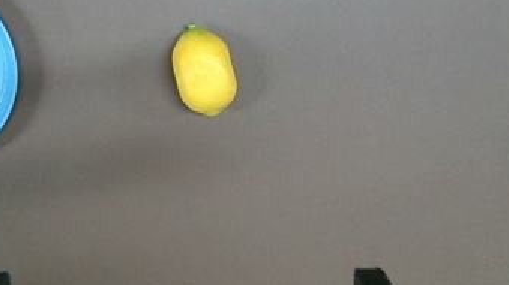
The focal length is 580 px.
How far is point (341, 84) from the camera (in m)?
0.622
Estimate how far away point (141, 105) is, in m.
0.620
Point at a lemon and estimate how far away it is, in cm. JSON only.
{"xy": [204, 72], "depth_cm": 55.6}
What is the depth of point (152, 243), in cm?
64.0
